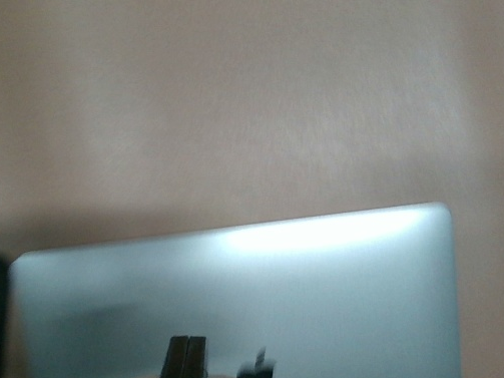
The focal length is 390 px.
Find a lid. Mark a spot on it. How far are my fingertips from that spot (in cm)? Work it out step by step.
Where the fingertips would meet: pixel (189, 359), depth ≈ 16.4 cm
Lid: pixel (291, 289), depth ≈ 27.2 cm
Ahead = object depth - fingertip depth = 27.2 - 16.4 = 10.8 cm
Right of the fingertips ≈ 6.5 cm
Down from the fingertips ≈ -0.9 cm
Total distance = sqrt(ahead^2 + right^2 + down^2) = sqrt(10.8^2 + 6.5^2 + (-0.9)^2) = 12.6 cm
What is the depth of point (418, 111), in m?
0.27
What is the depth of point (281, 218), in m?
0.27
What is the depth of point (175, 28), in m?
0.26
